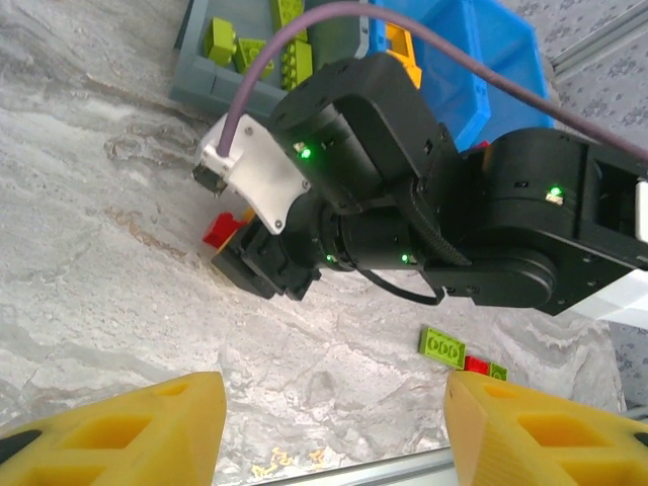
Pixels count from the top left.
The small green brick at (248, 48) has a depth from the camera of 16.0 inches.
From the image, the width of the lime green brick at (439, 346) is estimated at 1.2 inches.
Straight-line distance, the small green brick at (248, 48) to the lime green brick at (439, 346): 15.3 inches.
